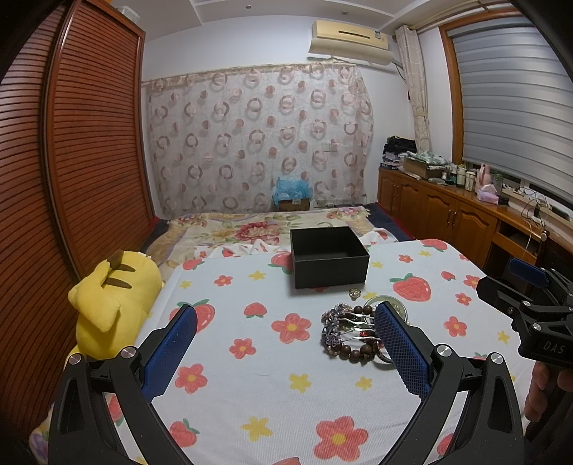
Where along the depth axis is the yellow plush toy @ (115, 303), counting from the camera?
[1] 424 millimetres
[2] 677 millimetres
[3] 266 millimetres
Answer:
1
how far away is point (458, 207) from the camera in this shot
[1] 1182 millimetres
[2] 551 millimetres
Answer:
1
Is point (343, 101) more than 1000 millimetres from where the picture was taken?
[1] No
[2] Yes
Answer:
2
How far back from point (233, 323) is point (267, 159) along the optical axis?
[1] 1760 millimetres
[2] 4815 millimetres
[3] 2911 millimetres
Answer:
1
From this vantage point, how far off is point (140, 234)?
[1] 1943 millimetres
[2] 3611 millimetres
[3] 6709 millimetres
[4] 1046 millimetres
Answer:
4
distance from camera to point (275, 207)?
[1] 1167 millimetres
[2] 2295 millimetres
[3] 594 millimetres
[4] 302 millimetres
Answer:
2
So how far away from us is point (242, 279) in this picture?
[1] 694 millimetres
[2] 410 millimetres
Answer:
2
